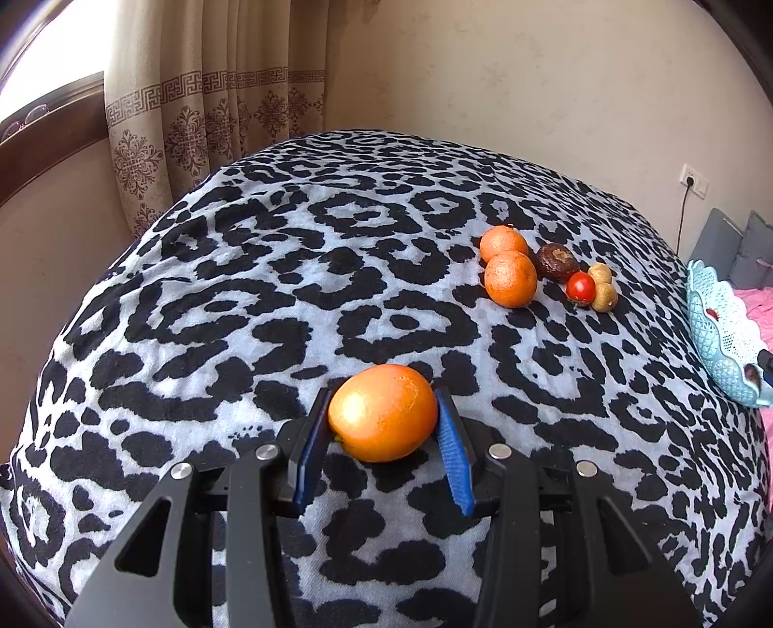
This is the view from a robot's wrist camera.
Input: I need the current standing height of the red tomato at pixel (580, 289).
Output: 22 millimeters
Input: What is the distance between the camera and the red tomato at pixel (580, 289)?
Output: 198 millimeters
